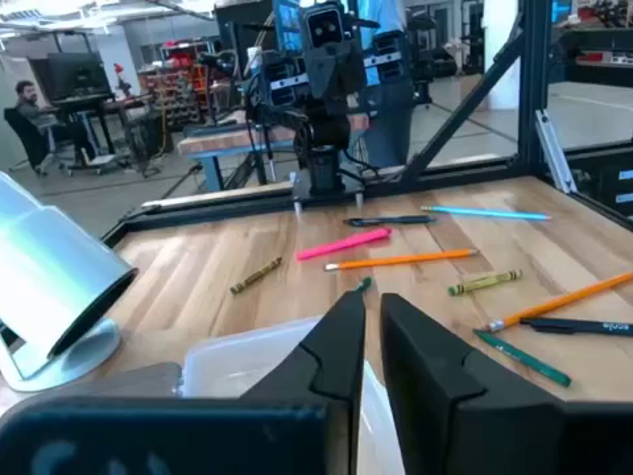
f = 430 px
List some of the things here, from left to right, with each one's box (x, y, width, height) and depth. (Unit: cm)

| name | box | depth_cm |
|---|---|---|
| computer monitor | [47, 53, 64, 49] | 473.4 |
| clear plastic container | [182, 317, 222, 158] | 35.9 |
| pink highlighter | [297, 228, 95, 33] | 59.1 |
| olive crayon | [448, 269, 74, 27] | 45.0 |

